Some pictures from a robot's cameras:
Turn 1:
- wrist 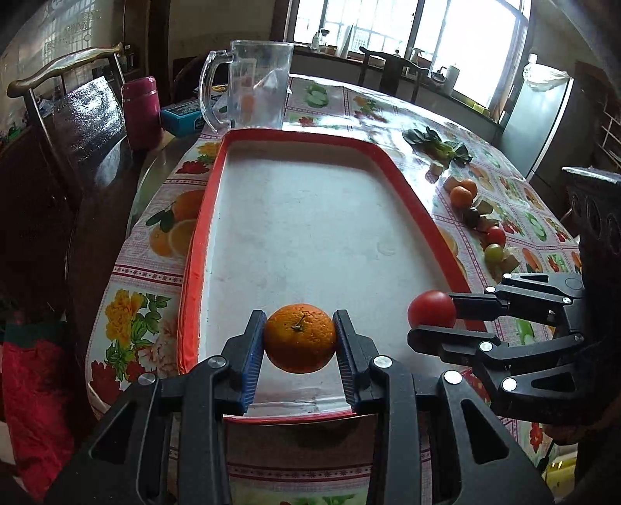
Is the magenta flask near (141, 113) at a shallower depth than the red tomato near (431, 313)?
no

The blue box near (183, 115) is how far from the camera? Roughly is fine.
Estimated at 29 cm.

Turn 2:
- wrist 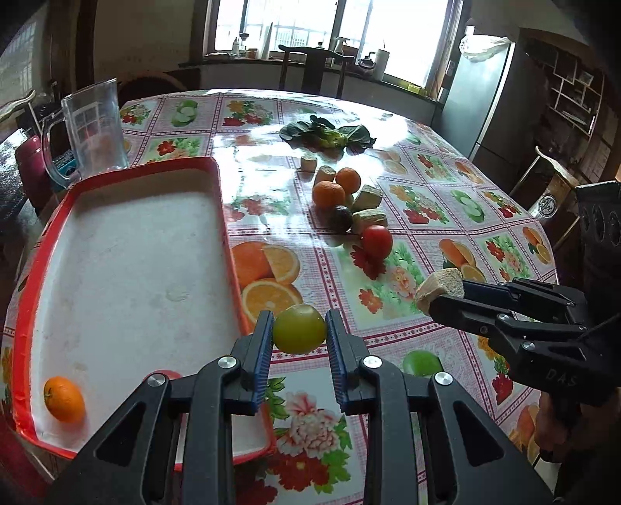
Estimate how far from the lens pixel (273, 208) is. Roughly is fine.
26 cm.

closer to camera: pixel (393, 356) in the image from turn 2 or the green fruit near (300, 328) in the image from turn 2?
That's the green fruit near (300, 328) in the image from turn 2.

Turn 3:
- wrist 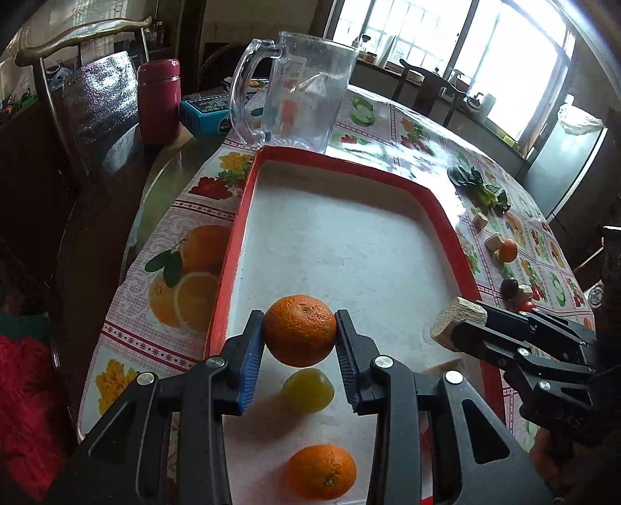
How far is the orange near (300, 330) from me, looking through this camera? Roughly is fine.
Looks like 10 cm.

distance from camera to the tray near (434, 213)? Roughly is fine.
It's roughly 24 cm from the lens.

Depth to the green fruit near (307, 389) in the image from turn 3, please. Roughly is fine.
That's 11 cm.

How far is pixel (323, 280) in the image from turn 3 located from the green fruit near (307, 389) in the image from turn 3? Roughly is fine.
approx 9 cm

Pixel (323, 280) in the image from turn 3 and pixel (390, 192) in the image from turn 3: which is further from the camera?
I'd go with pixel (390, 192) in the image from turn 3.

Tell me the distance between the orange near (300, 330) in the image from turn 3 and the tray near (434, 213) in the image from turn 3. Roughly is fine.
Looks like 22 cm.

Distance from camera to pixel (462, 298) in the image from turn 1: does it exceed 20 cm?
no

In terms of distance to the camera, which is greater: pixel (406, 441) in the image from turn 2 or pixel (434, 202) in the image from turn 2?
The more distant is pixel (434, 202) in the image from turn 2.

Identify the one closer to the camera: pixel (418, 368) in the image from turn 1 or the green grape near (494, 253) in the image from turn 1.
Going with pixel (418, 368) in the image from turn 1.

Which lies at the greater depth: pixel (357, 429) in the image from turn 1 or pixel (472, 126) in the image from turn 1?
Pixel (472, 126) in the image from turn 1 is the more distant one.

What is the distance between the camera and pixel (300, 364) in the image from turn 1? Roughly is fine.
That's 10 cm.

